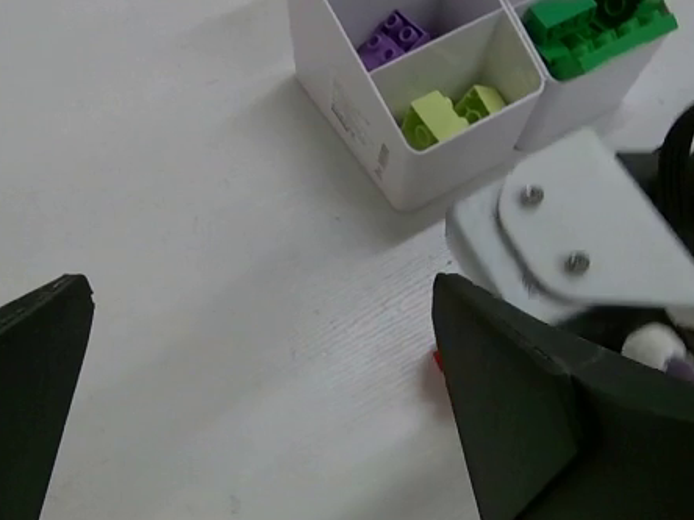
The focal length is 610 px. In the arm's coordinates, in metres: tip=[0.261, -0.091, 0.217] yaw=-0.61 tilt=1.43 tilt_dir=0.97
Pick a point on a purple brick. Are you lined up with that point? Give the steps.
Purple brick: pixel (379, 49)
Spot straight below the gripper: (300, 447)
Gap right in the image ≈ 0.056 m
Gap up in the image ≈ 0.221 m
Image right, in the arm's axes = (cos(yaw), sin(yaw)) = (cos(-0.61), sin(-0.61)) = (0.820, -0.573)
Image up, in the arm's axes = (-sin(yaw), cos(yaw)) = (0.573, 0.820)
Move = gap right · image right + gap up · image up = 0.056 · (0.820, -0.573) + 0.221 · (0.573, 0.820) = (0.173, 0.149) m
Target = tip + move = (0.261, -0.091) + (0.173, 0.149) = (0.434, 0.058) m
Distance to move = √(0.173² + 0.149²) = 0.228 m
Lined up (within 0.02 m)? 0.228 ≥ 0.02, so no
